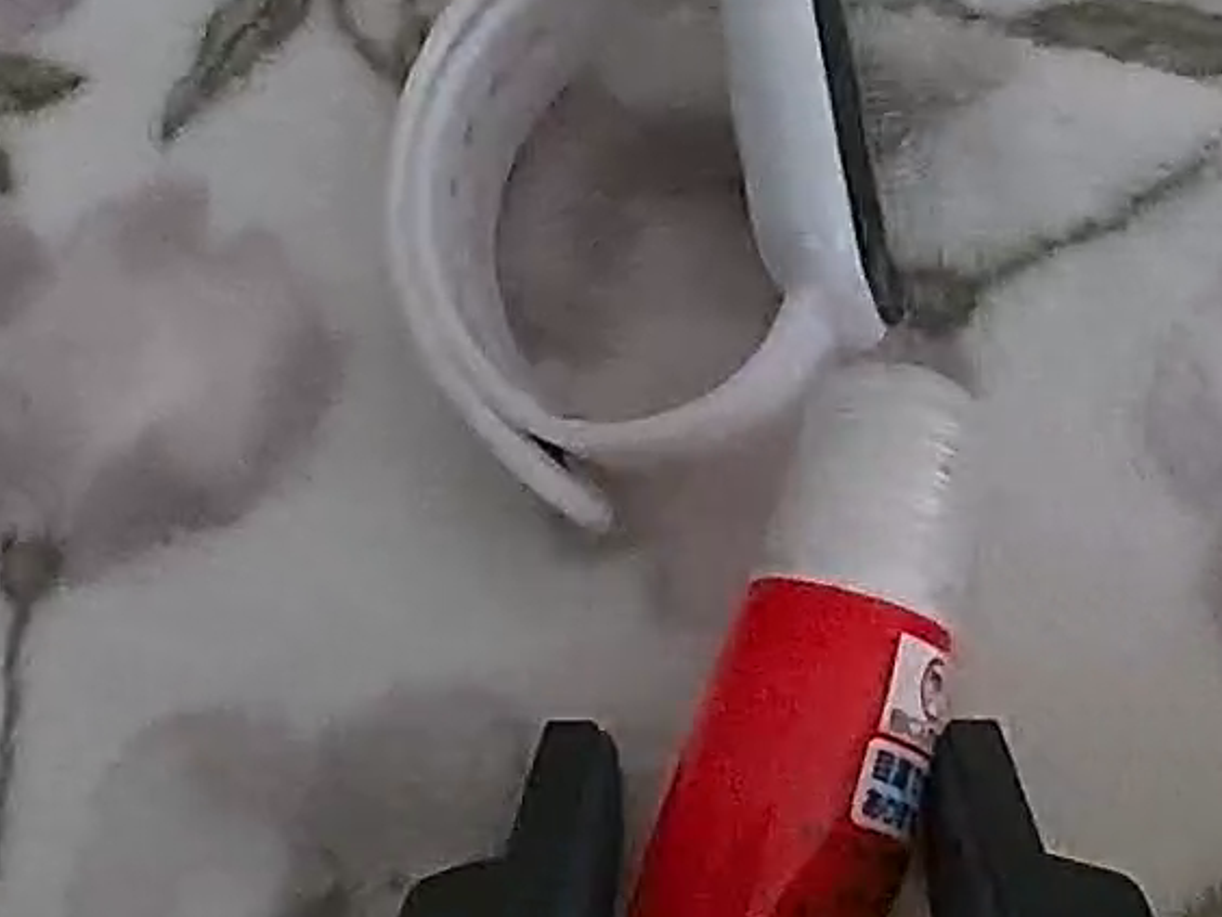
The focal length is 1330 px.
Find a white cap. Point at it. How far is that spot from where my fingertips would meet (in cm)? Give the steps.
Where the fingertips would meet: at (754, 767), depth ≈ 13.1 cm
White cap: at (865, 510), depth ≈ 11.8 cm
Forward = object depth - fingertip depth = 11.8 - 13.1 = -1.3 cm
Right of the fingertips ≈ 1.0 cm
Down from the fingertips ≈ -2.7 cm
Total distance = √(forward² + right² + down²) = √((-1.3)² + 1.0² + (-2.7)²) = 3.2 cm
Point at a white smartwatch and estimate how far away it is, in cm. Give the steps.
Location: (527, 22)
Opposite edges: (410, 326), (850, 54)
Apparent span = √((850 - 410)² + (326 - 54)²) = 517 px
True span ≈ 4.8 cm
Distance = focal length · true span / apparent span = 1330 · 4.8 / 517 = 12.3 cm
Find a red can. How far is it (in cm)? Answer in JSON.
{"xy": [768, 883], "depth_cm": 10.4}
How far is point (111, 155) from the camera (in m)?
0.14
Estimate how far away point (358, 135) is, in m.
0.14
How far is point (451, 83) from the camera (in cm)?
12.5
